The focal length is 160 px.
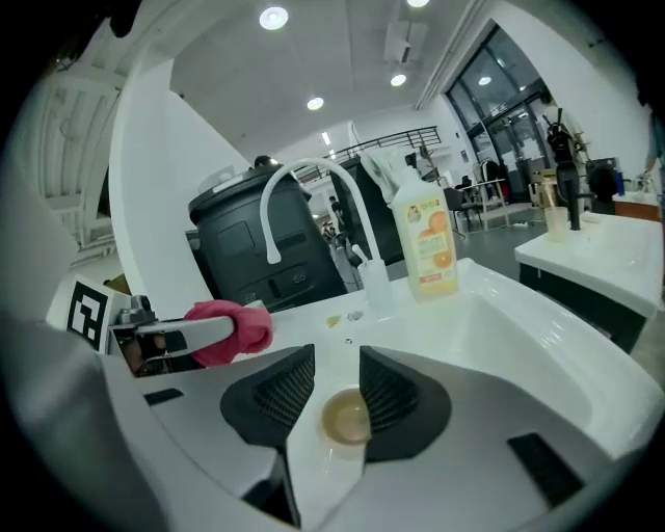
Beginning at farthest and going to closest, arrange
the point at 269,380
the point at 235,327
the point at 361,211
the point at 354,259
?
the point at 354,259 > the point at 361,211 > the point at 235,327 > the point at 269,380

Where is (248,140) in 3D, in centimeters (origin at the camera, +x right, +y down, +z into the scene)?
(-310.8, -456.4, 421.1)

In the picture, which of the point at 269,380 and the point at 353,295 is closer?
the point at 269,380

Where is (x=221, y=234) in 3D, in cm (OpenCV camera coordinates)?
(-48.1, -14.7, 56.5)

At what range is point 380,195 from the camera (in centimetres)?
77.6

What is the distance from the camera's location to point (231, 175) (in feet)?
5.048

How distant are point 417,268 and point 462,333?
185 millimetres

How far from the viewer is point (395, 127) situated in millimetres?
4289

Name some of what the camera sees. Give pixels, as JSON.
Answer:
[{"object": "bowl", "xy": [347, 420]}]

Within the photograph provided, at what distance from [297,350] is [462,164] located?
22.355 feet

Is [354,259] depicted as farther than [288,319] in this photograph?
Yes

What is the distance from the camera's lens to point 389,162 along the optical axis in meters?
0.606

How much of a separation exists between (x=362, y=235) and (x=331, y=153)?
18.441 feet

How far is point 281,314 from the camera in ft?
1.527

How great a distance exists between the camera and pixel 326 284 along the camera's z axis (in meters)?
0.704

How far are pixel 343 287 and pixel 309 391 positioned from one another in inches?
26.98

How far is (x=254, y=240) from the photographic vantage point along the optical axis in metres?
0.592

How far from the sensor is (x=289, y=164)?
0.873 feet
